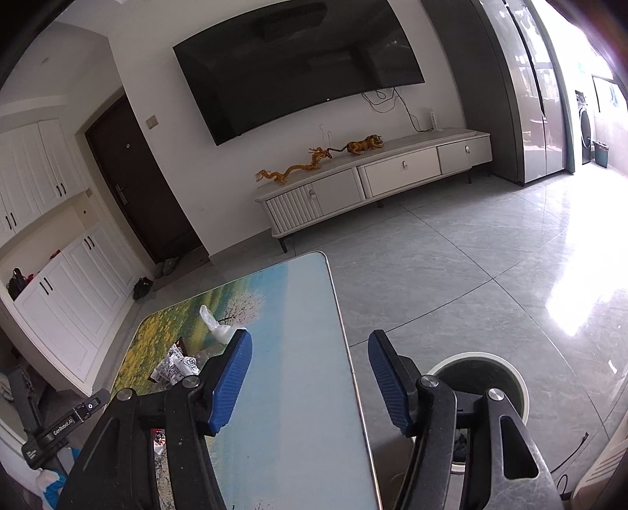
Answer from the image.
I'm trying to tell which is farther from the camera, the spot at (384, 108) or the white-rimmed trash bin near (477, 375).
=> the spot at (384, 108)
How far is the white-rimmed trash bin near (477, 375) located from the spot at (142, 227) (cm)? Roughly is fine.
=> 295 cm
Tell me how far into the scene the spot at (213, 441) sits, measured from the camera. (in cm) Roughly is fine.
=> 25 cm
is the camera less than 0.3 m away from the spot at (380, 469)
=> no
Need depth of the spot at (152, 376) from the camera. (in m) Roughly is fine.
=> 0.35 m
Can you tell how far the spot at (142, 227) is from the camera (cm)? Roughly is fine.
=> 219 cm
